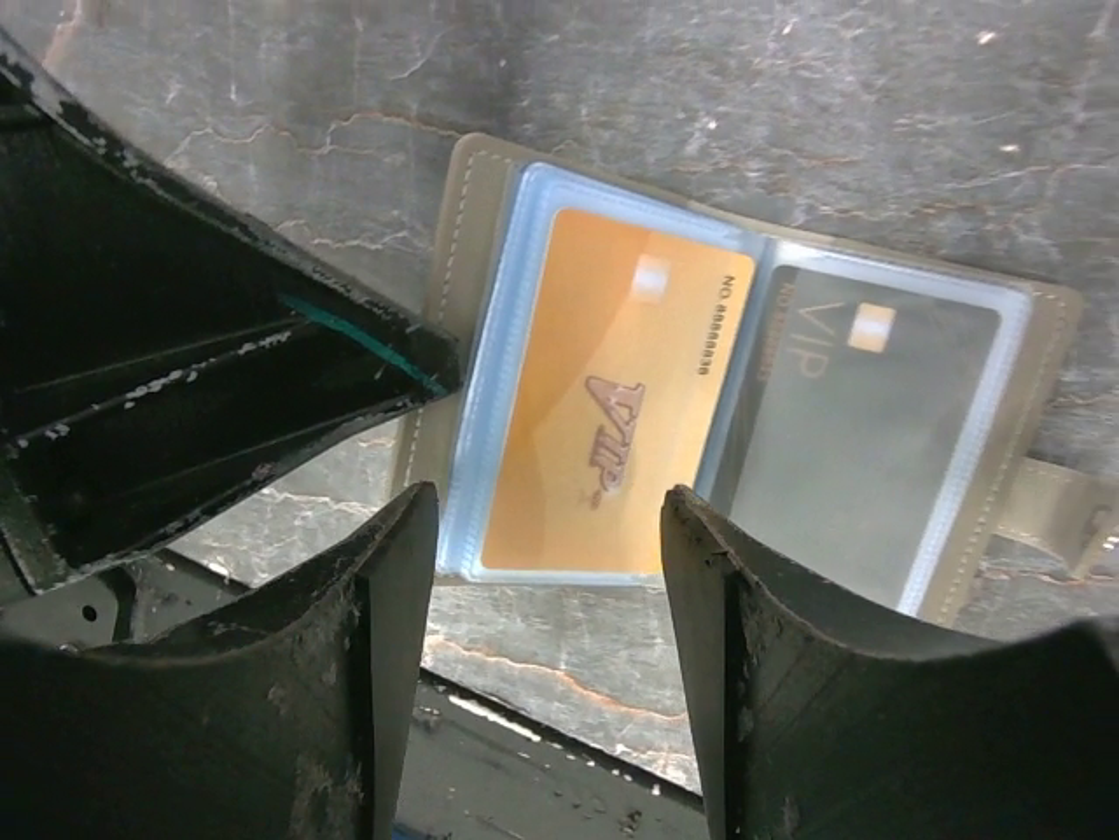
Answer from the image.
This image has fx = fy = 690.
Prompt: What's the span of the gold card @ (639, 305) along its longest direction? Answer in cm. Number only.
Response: 8.5

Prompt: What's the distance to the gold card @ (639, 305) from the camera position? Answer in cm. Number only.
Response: 15.8

